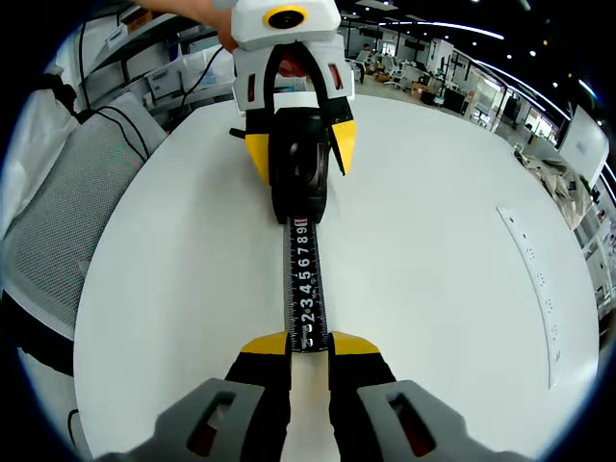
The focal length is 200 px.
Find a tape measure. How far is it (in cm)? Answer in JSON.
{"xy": [302, 269], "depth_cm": 14.0}
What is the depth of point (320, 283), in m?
0.135
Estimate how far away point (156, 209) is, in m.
0.191
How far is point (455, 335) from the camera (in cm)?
11.9
